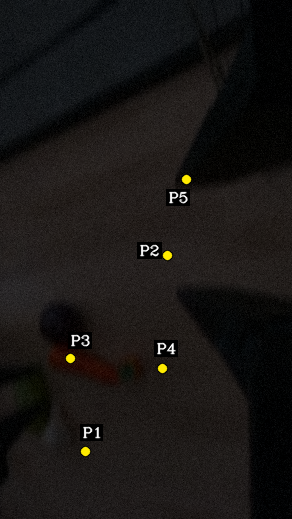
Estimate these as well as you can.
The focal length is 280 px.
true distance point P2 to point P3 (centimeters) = 22.3
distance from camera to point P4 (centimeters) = 41.0
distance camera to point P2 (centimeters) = 41.8
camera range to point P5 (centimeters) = 9.6
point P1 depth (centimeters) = 45.9
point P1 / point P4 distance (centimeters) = 21.3
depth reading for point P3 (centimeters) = 44.2
